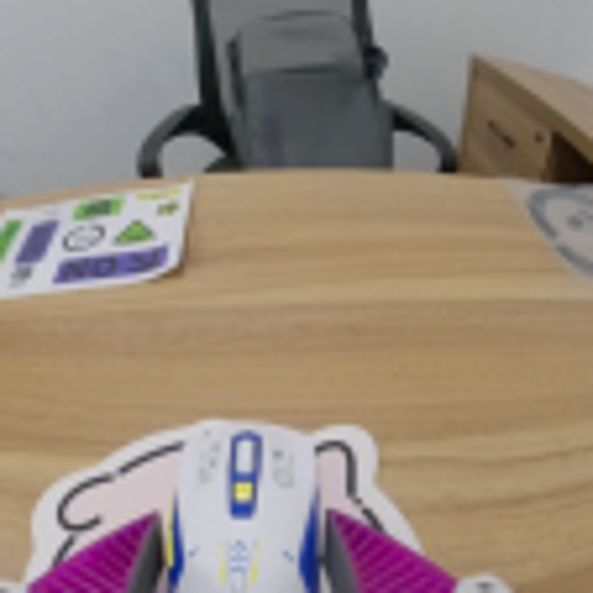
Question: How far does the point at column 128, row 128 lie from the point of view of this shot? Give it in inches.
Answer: about 57 in

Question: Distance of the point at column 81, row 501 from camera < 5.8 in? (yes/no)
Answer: no

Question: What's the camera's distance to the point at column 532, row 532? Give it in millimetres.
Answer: about 189 mm

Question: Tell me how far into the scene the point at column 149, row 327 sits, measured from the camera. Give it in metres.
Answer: about 0.29 m

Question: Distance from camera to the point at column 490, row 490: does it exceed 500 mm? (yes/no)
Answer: no

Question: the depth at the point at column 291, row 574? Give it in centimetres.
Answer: about 14 cm

